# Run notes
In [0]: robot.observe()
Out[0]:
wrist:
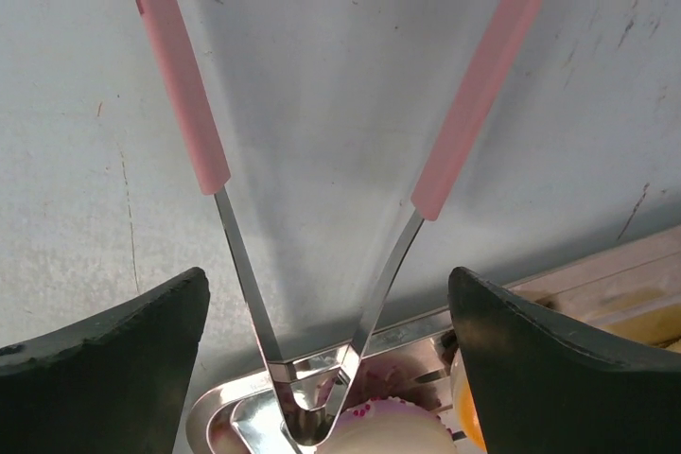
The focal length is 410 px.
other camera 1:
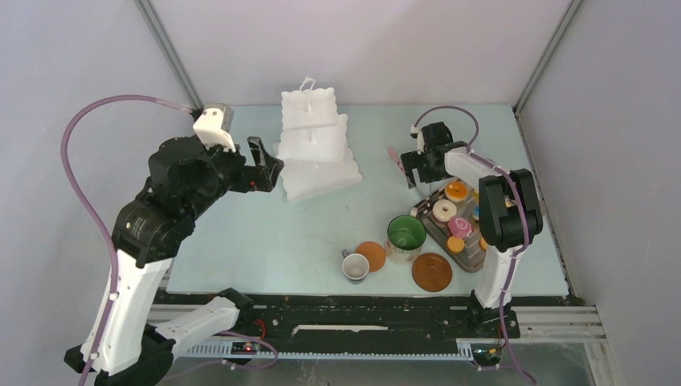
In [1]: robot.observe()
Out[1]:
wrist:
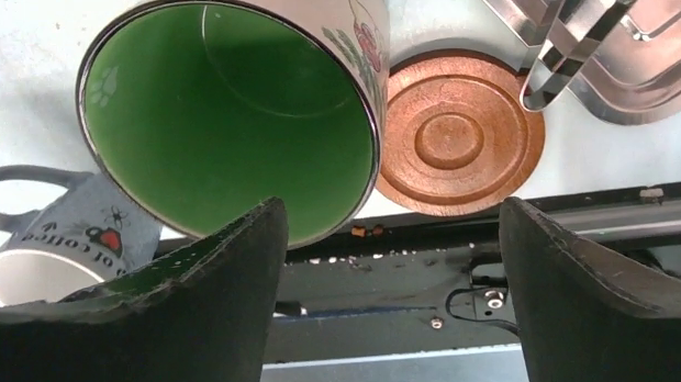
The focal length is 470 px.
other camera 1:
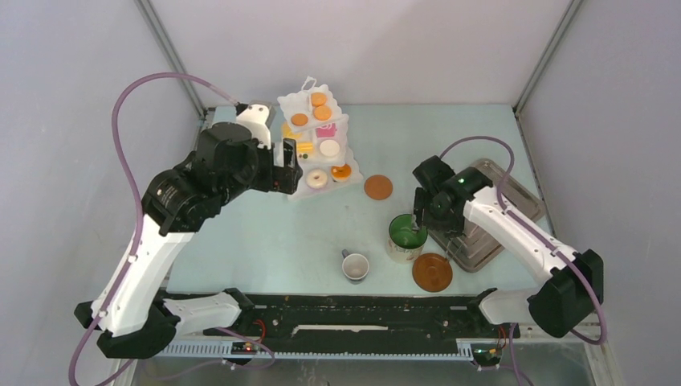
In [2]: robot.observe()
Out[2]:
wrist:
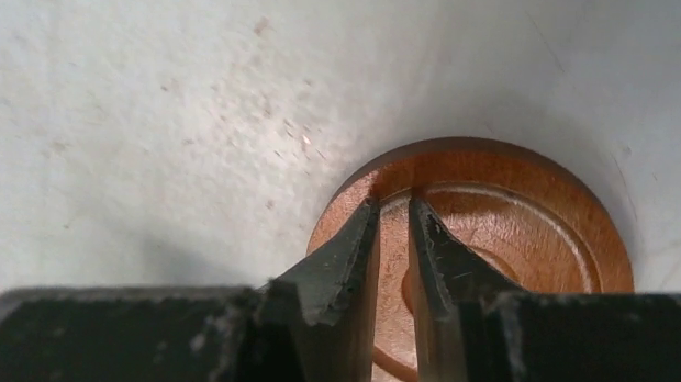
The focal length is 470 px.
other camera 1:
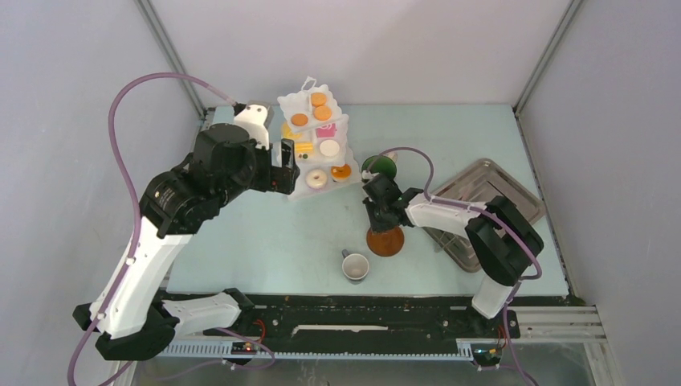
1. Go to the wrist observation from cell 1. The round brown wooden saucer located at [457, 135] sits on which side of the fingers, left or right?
Right
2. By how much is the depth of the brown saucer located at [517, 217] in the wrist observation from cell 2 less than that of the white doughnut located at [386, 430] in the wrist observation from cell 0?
1 inch
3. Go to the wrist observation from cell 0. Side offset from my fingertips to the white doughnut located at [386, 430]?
Right 1 inch
